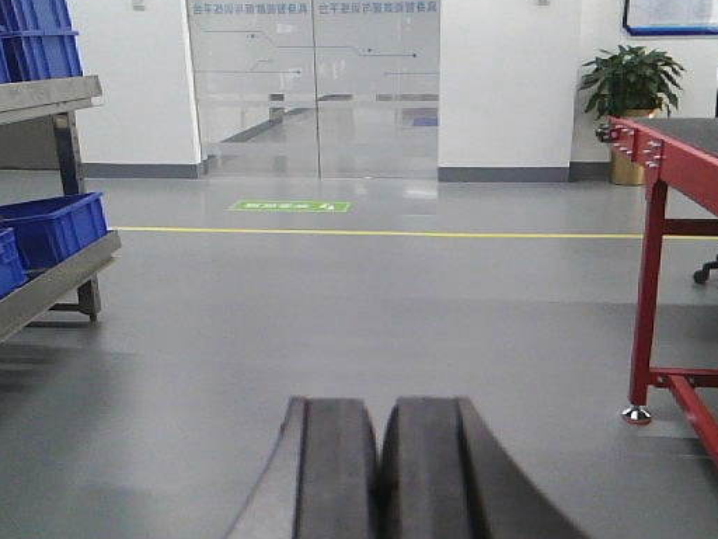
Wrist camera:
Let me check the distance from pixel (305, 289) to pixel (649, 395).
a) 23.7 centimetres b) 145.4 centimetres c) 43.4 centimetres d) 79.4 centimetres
b
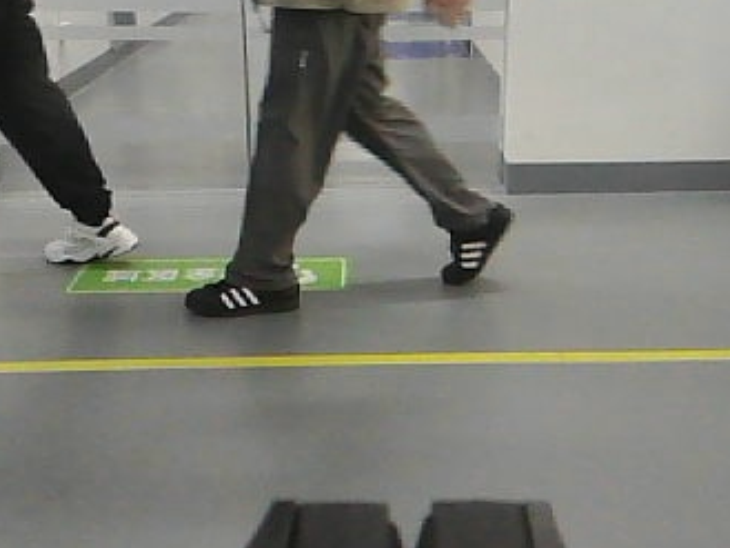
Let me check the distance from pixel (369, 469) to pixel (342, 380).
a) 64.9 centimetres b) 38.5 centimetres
b
